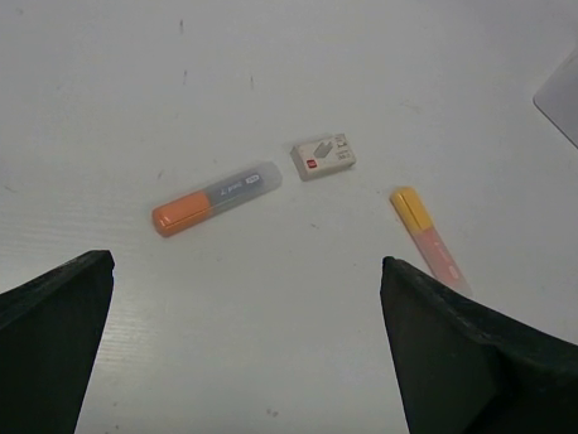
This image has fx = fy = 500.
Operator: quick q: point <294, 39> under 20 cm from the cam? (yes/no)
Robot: no
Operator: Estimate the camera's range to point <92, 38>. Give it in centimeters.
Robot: Its depth is about 43.2 cm.
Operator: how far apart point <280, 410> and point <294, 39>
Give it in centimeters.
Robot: Close to 35.4 cm.
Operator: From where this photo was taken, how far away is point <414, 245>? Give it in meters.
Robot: 0.473 m, roughly.
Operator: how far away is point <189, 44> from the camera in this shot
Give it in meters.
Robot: Point <189, 44> sits about 0.463 m away.
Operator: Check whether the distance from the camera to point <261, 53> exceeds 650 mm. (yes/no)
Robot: no
